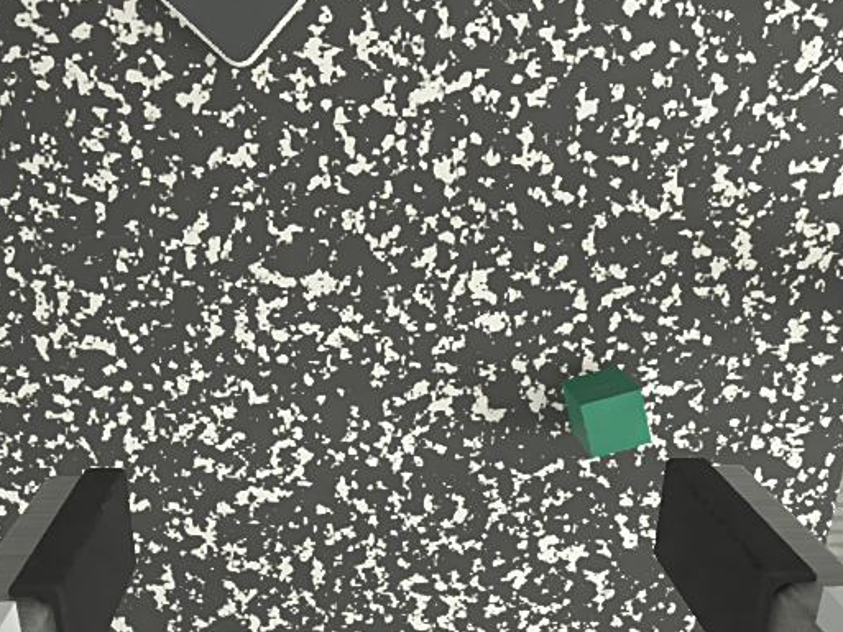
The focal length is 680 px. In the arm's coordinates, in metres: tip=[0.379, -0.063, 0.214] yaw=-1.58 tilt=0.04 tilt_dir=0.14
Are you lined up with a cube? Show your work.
Cube: at (607, 411)
Where the gripper would land: (359, 238)
Gap right in the picture ≈ 0.137 m
Gap up in the picture ≈ -0.093 m
Picture right, in the arm's axes = (cos(yaw), sin(yaw)) = (cos(-1.58), sin(-1.58)) = (-0.009, -1.000)
Picture up, in the arm's axes = (-sin(yaw), cos(yaw)) = (1.000, -0.009)
Move = gap right × picture right + gap up × picture up = 0.137 × (-0.009, -1.000) + (-0.093) × (1.000, -0.009) = (-0.094, -0.136) m
New position = tip + move = (0.379, -0.063) + (-0.094, -0.136) = (0.285, -0.199) m
Length of the move = √((-0.094)² + (-0.136)²) = 0.165 m
Lined up (within 0.02 m)? 0.165 ≥ 0.02, so no
